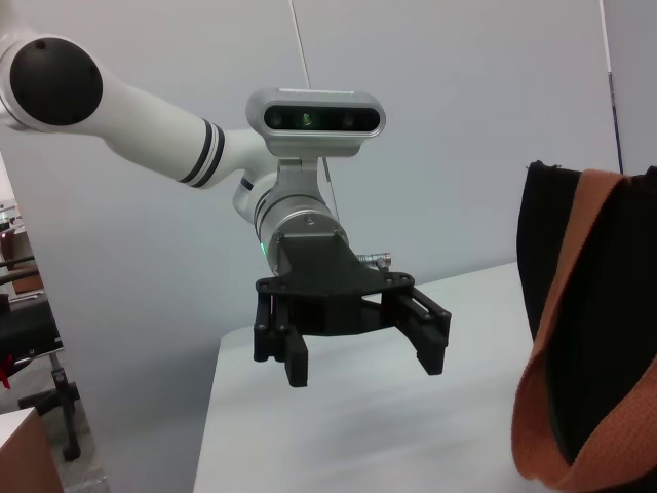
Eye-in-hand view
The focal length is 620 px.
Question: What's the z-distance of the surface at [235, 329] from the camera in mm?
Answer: 842 mm

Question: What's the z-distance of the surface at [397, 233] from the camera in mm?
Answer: 851 mm

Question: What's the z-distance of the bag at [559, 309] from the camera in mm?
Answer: 325 mm

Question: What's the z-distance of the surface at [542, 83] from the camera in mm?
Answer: 834 mm

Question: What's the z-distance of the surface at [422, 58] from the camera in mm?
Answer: 807 mm

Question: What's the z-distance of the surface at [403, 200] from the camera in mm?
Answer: 843 mm

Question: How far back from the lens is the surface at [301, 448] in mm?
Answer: 482 mm

